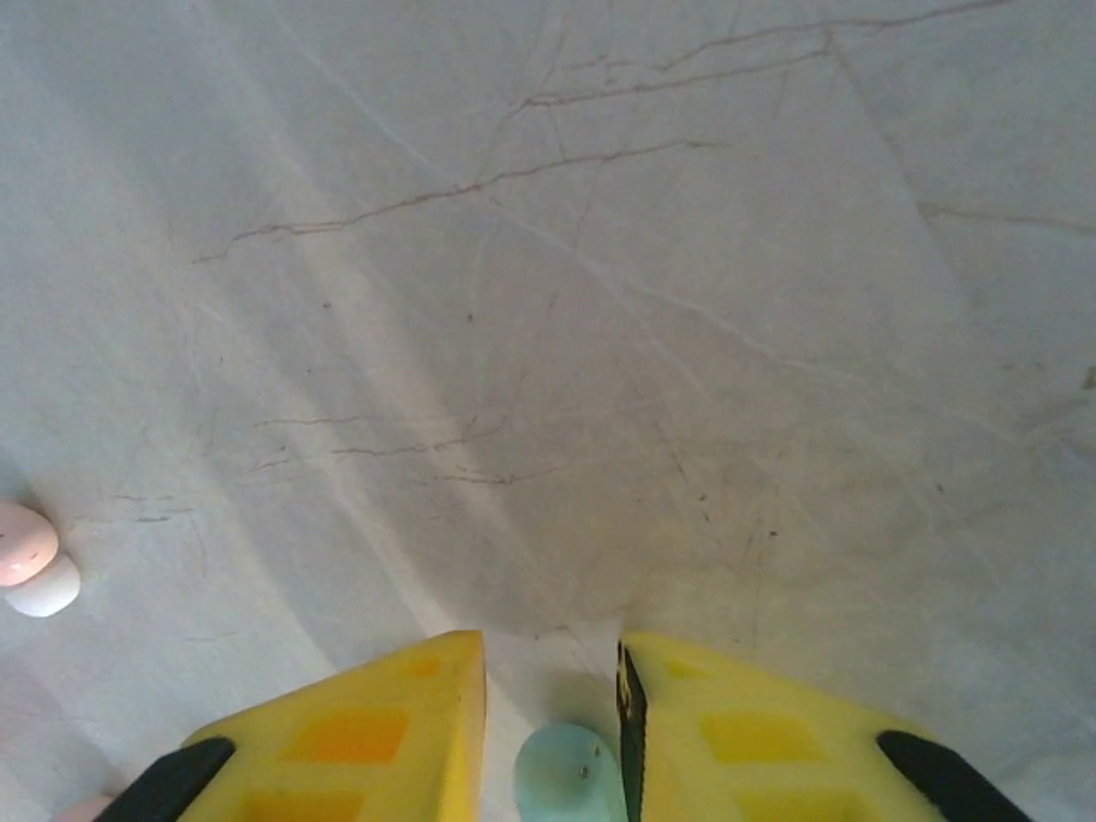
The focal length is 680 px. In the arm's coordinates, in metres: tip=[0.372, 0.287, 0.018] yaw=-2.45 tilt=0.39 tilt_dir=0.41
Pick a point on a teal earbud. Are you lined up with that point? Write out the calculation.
Teal earbud: at (565, 774)
Spot straight below the gripper: (561, 647)
Gap right in the picture ≈ 0.005 m
Gap up in the picture ≈ -0.012 m
Picture right, in the arm's axes = (cos(yaw), sin(yaw)) = (cos(-2.45), sin(-2.45)) = (-0.770, -0.638)
Picture up, in the arm's axes = (-sin(yaw), cos(yaw)) = (0.638, -0.770)
Move = gap right × picture right + gap up × picture up = 0.005 × (-0.770, -0.638) + (-0.012) × (0.638, -0.770) = (-0.012, 0.006) m
New position = tip + move = (0.372, 0.287) + (-0.012, 0.006) = (0.360, 0.293) m
Distance to move = √((-0.012)² + 0.006²) = 0.013 m
Lined up (within 0.02 m)? 0.013 < 0.02, so yes
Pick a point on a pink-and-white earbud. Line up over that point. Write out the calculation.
Pink-and-white earbud: at (29, 564)
Spot straight below the gripper: (561, 647)
Gap right in the picture ≈ -0.107 m
Gap up in the picture ≈ -0.006 m (measured in the arm's xy plane; from this camera angle, the point appears above the landing spot)
Picture right, in the arm's axes = (cos(yaw), sin(yaw)) = (cos(-2.45), sin(-2.45)) = (-0.770, -0.638)
Picture up, in the arm's axes = (-sin(yaw), cos(yaw)) = (0.638, -0.770)
Move = gap right × picture right + gap up × picture up = -0.107 × (-0.770, -0.638) + (-0.006) × (0.638, -0.770) = (0.079, 0.073) m
New position = tip + move = (0.372, 0.287) + (0.079, 0.073) = (0.451, 0.360) m
Distance to move = √(0.079² + 0.073²) = 0.108 m
Lined up to begin with (within 0.02 m)? 0.108 ≥ 0.02, so no
